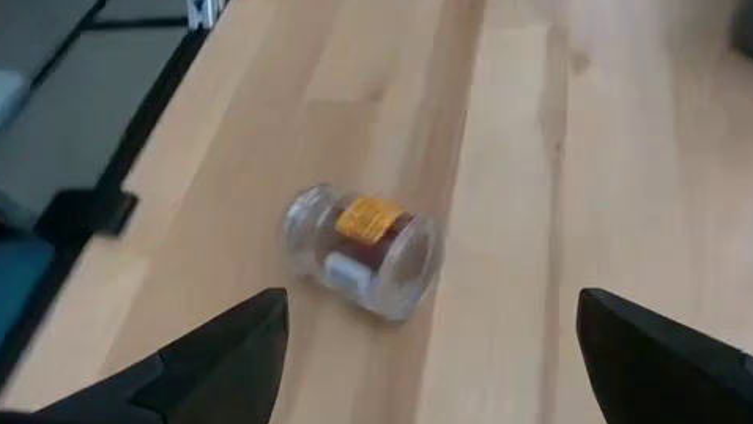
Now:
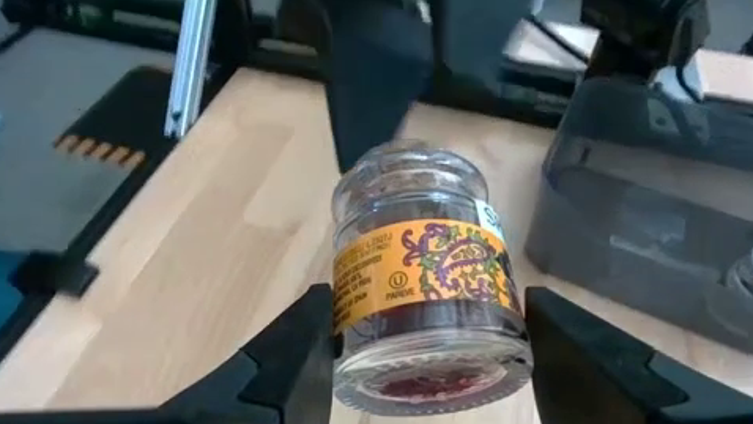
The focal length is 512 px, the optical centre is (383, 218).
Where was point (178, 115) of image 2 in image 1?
[201, 2]
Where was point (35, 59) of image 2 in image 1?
[85, 63]
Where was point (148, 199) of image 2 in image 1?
[184, 104]
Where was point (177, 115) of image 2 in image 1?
[199, 3]
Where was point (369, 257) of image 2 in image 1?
moved
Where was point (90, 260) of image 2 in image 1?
[126, 189]
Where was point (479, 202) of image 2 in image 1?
moved
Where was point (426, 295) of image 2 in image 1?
moved
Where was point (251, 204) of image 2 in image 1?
[312, 79]
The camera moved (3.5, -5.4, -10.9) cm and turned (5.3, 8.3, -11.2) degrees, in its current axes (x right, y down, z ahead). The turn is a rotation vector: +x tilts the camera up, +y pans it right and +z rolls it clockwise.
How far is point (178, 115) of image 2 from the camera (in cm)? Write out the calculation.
Same point in image 1: (201, 2)
Lens distortion: small
Corrected for the turn = (201, 2) rotated by (-5.3, -8.3, 11.2) degrees = (165, 6)
Parallax in y = 6 - 115 = -109 px
Pixels from centre = 6 - 218 = -212 px
Depth = (focal length · move down - pixels from centre · move ahead) / parallax = (512 · (-5.4) - (-212) · (-10.9)) / (-109) = (-2764.8 - 2310.8) / (-109) = -5075.6 / (-109) = 46.6 cm
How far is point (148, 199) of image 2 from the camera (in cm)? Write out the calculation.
Same point in image 1: (184, 104)
Lens distortion: small
Corrected for the turn = (184, 104) rotated by (-5.3, -8.3, 11.2) degrees = (122, 101)
Parallax in y = 101 - 199 = -98 px
Pixels from centre = 101 - 218 = -117 px
Depth = (focal length · move down - pixels from centre · move ahead) / parallax = (512 · (-5.4) - (-117) · (-10.9)) / (-98) = (-2764.8 - 1275.3) / (-98) = -4040.1 / (-98) = 41.2 cm
